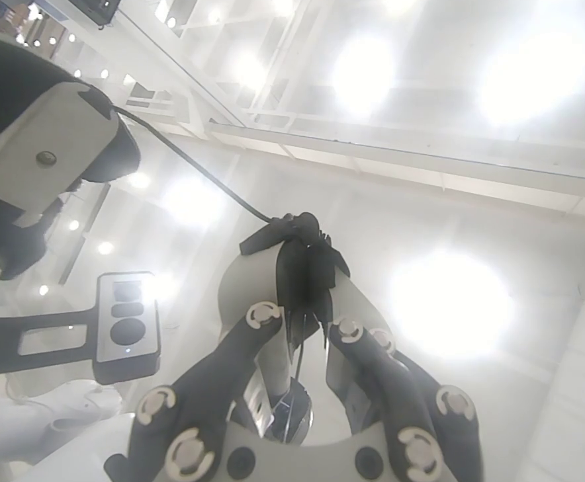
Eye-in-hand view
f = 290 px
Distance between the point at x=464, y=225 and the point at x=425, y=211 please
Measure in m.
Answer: It's about 0.359 metres.
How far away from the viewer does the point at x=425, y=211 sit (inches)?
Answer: The camera is 102.6 inches from the point at x=425, y=211.
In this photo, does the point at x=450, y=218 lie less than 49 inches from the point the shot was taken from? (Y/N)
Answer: N
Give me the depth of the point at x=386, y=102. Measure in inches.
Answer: The point at x=386, y=102 sits about 115.3 inches away.
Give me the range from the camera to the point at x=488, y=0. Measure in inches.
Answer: Somewhere near 104.1 inches.
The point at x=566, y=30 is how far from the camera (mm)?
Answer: Around 2111 millimetres.
